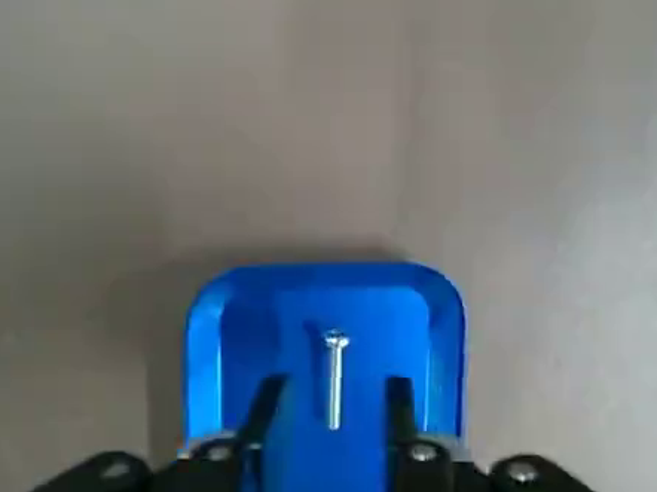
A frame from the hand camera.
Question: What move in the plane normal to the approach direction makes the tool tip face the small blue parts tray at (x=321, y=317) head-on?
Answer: left 0.7 cm / up 1.8 cm

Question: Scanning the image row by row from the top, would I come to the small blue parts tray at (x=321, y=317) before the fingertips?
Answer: yes

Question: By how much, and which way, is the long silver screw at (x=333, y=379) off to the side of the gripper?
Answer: left 0.3 cm

